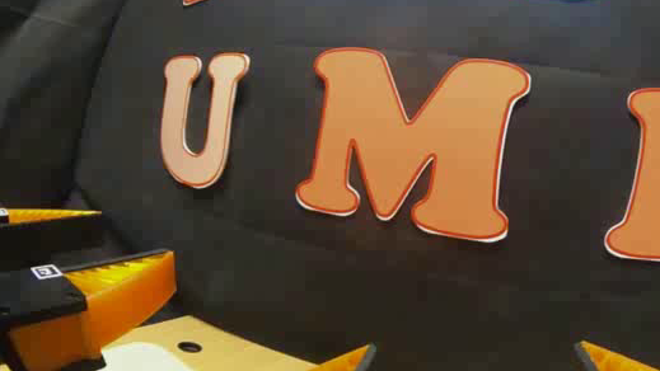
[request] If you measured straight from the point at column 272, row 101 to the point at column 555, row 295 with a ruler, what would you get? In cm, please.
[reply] approx 64.1 centimeters
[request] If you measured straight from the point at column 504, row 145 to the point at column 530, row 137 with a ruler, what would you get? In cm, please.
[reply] approx 4.3 centimeters
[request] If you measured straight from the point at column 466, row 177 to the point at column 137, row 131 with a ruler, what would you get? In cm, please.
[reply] approx 83.7 centimeters
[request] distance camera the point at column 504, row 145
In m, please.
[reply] It's roughly 0.568 meters from the lens.
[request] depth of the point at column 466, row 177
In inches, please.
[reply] 23.4 inches, roughly.
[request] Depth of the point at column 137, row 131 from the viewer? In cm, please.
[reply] Maybe 98.7 centimeters.
